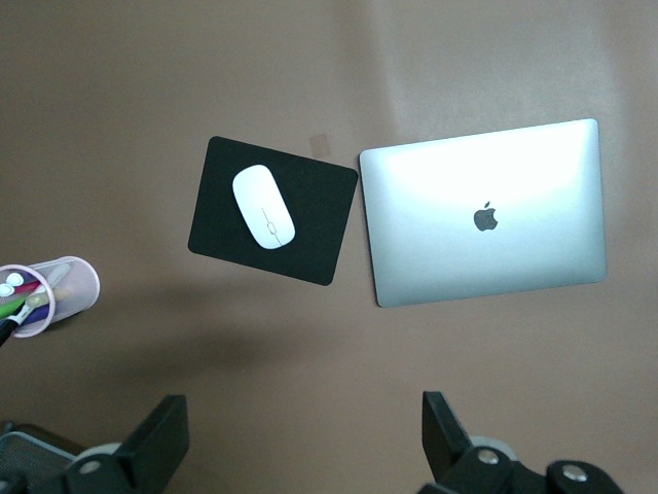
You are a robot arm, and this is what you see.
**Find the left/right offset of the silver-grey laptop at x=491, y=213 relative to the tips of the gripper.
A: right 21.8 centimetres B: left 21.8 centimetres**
A

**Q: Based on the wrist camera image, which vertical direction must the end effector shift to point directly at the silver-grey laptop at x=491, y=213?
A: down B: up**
B

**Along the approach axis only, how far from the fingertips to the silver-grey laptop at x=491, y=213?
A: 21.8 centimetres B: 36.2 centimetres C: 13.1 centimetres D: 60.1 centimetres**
B

